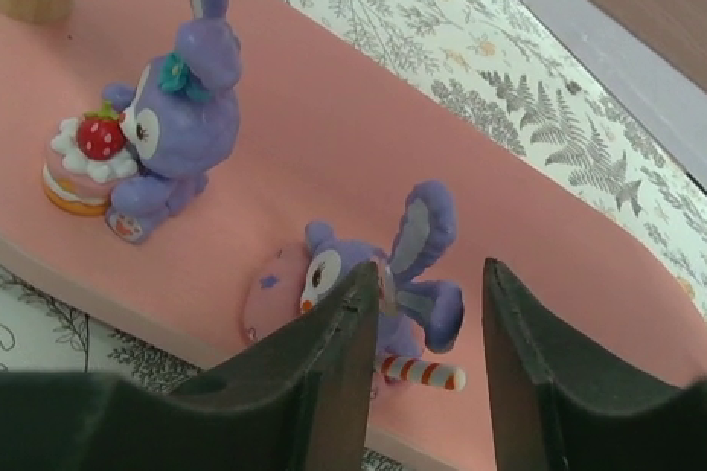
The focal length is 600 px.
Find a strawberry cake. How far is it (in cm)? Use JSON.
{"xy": [90, 159], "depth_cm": 17.0}
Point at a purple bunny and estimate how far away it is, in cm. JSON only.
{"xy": [179, 118], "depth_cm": 15.9}
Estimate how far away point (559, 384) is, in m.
0.07
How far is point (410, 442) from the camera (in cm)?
20.1
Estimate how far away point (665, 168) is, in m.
0.51
